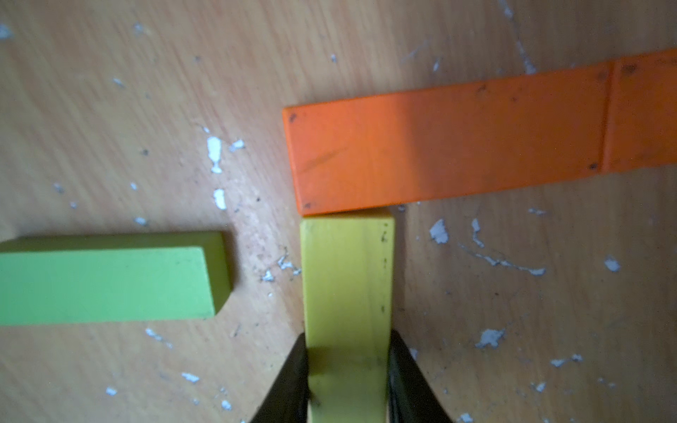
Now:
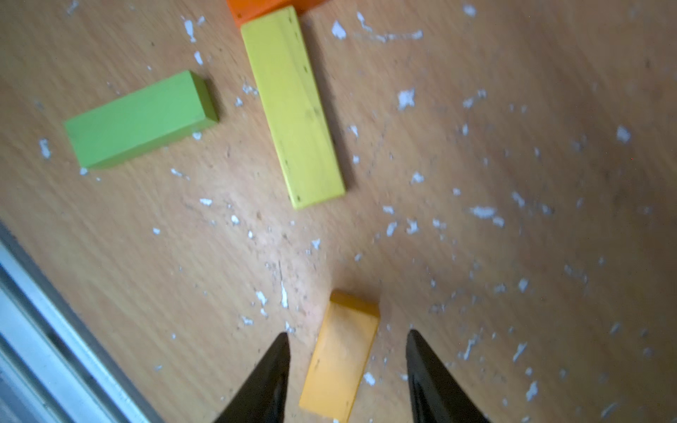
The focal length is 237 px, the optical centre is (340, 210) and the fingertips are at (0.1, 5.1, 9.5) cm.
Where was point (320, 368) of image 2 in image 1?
out of view
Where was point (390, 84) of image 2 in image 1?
[479, 316]
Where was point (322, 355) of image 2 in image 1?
out of view
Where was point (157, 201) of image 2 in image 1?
[118, 360]
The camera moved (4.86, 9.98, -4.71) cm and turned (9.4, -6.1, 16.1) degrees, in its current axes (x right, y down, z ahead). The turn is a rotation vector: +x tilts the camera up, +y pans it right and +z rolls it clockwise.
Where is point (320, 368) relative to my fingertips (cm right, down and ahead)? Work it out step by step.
In image 1: out of view, so can't triangulate
Depth by eye ≈ 12.6 cm
Right of the camera ≈ -1.1 cm
Down from the camera ≈ 7.9 cm
From the fingertips = (right, down, depth) - fingertips = (-1.1, 7.9, 12.6) - (0.1, 5.1, 9.5) = (-1.2, 2.8, 3.1) cm
Is that point where the fingertips would close? no
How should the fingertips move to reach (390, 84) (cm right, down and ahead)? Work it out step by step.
In image 1: (479, 316)
Lens distortion: small
Corrected for the turn = (479, 316) rotated by (-9.4, 6.1, -16.1) degrees = (564, 322)
Shift in y = 322 - 84 = 238 px
Pixels from centre = 322 - 210 = 112 px
Depth = (focal length · move down - pixels from centre · move ahead) / shift = (237 · 9.98 - 112 · (-4.71)) / 238 = (2365.26 - (-527.52)) / 238 = 2892.78 / 238 = 12.2 cm
Right of the camera ≈ 2.6 cm
Down from the camera ≈ -6.0 cm
From the fingertips = (right, down, depth) - fingertips = (2.6, -6.0, 12.2) - (0.1, 5.1, 9.5) = (2.5, -11.1, 2.7) cm
Is that point where the fingertips would close? no
